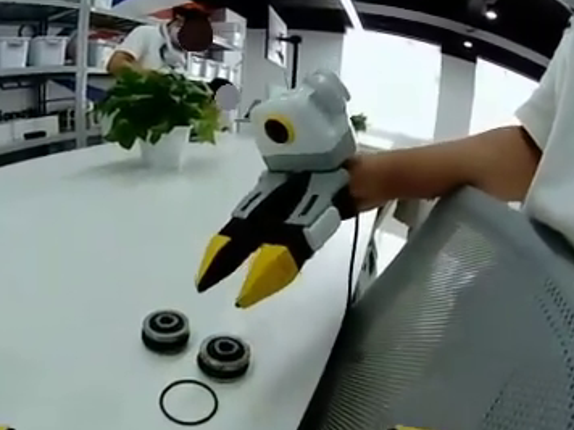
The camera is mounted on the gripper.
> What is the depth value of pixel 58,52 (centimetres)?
185.7 centimetres
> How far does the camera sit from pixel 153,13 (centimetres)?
343.4 centimetres
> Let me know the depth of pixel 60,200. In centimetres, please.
60.3 centimetres
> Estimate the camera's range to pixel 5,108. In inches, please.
78.2 inches
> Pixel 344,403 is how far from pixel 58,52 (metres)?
2.657 metres
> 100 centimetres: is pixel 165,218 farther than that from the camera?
no
